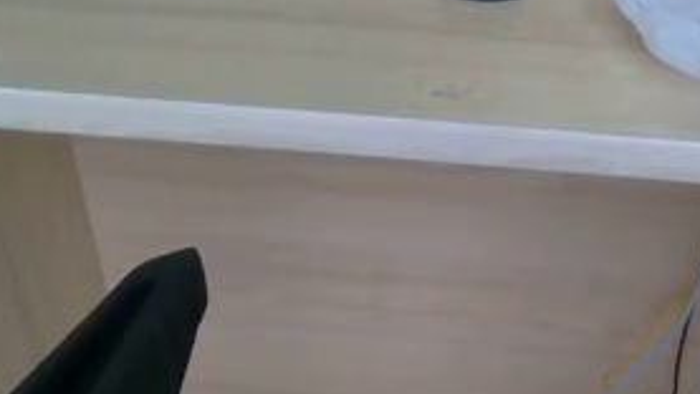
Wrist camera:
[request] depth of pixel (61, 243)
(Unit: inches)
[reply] 37.7
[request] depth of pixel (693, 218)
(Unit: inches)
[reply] 34.2
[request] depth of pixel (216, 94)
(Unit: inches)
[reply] 14.8
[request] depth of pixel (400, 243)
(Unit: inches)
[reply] 37.7
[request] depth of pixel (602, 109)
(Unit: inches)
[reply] 14.4
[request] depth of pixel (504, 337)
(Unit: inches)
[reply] 39.3
